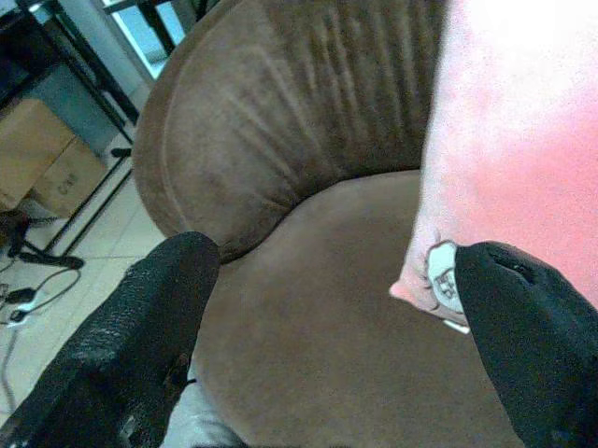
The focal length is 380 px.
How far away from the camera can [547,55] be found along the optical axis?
0.957 ft

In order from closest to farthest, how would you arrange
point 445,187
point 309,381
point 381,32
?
point 445,187 → point 309,381 → point 381,32

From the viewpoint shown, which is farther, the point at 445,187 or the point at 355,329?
the point at 355,329

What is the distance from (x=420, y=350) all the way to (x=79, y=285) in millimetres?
1302

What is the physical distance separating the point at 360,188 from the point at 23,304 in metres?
1.277

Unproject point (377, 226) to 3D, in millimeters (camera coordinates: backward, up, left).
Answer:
(-590, -5, -116)

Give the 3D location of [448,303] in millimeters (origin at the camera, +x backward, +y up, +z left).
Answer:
(-424, -90, -164)

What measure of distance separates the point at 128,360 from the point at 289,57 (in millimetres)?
596

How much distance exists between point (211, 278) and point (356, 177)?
2.048ft

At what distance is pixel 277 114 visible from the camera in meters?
0.610

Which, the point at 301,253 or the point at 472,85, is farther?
the point at 301,253

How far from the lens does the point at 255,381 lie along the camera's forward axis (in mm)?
495

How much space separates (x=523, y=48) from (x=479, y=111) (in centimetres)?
5.7

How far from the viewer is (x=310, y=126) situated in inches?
24.79

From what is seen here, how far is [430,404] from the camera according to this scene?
1.328 feet

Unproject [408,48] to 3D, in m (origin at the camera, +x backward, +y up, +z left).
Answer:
(-0.550, 0.254, -0.155)

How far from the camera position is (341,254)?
57.1 centimetres

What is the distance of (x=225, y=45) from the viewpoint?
0.577m

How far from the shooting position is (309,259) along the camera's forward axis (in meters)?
0.586

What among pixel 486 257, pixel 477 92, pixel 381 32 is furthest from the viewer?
pixel 381 32

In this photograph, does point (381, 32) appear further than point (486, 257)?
Yes

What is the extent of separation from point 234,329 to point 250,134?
299 millimetres

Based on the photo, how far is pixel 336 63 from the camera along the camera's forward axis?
1.913 feet
